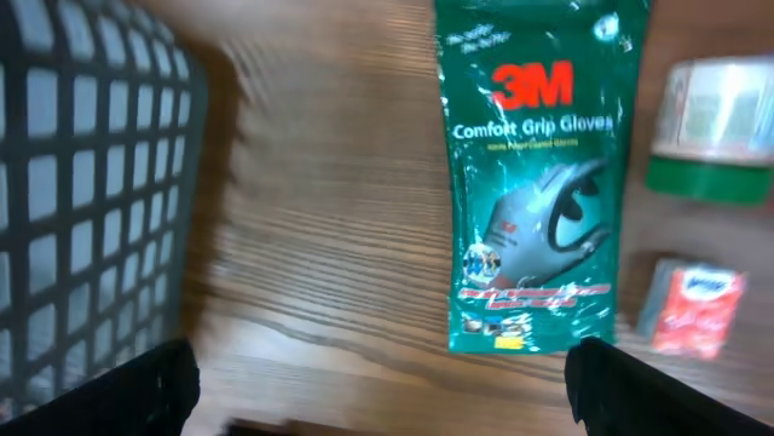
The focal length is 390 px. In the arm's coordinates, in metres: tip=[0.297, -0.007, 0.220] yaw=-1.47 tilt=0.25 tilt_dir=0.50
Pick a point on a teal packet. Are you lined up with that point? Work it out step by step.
Teal packet: pixel (538, 56)
Going straight down, the gripper lands at: (415, 197)
Error right in the picture ~ 0.084 m
Error up in the picture ~ 0.104 m
Picture right, in the arm's axes = (cos(yaw), sin(yaw)) = (cos(-1.47), sin(-1.47)) = (0.101, -0.995)
Picture up, in the arm's axes = (-sin(yaw), cos(yaw)) = (0.995, 0.101)
Move = error right * picture right + error up * picture up = 0.084 * (0.101, -0.995) + 0.104 * (0.995, 0.101) = (0.112, -0.073) m
New position = tip + move = (0.297, -0.007) + (0.112, -0.073) = (0.409, -0.080) m
Distance to move = sqrt(0.112**2 + (-0.073)**2) = 0.134 m
Lined up (within 0.02 m)? 0.134 >= 0.02, so no
